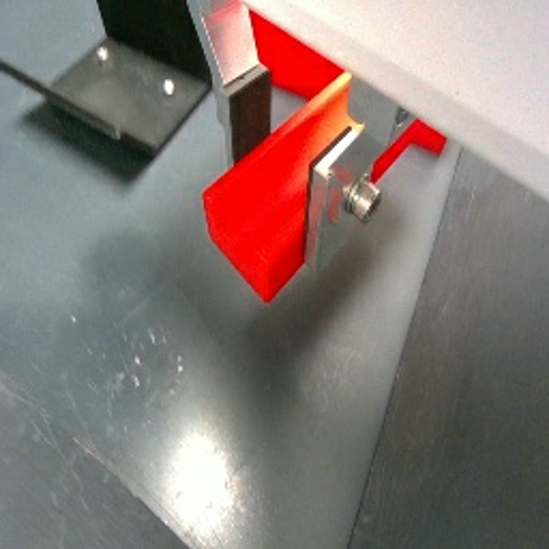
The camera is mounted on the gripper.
additional distance the surface at (x=414, y=153) beyond the surface at (x=427, y=487)	13.1 centimeters.
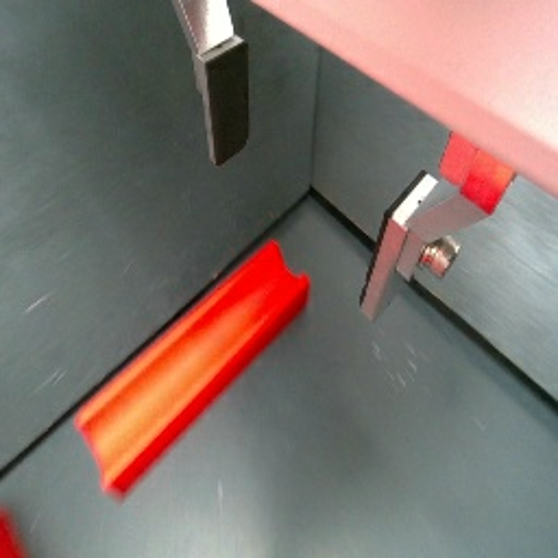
additional distance the surface at (x=480, y=275) beyond the surface at (x=391, y=474)	3.2 centimeters.
